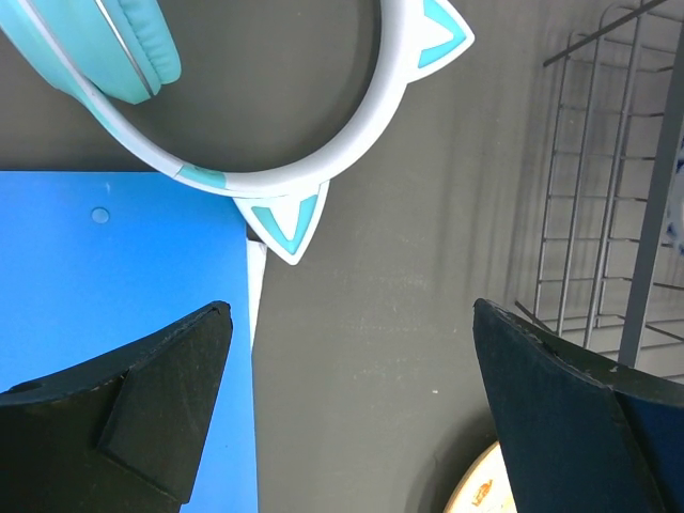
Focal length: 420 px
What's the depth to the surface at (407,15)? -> 0.223 meters.
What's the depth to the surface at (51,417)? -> 0.065 meters.
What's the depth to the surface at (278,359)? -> 0.272 meters.
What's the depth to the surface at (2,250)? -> 0.205 meters.
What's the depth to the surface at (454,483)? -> 0.341 meters.
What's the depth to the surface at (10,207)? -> 0.202 meters.
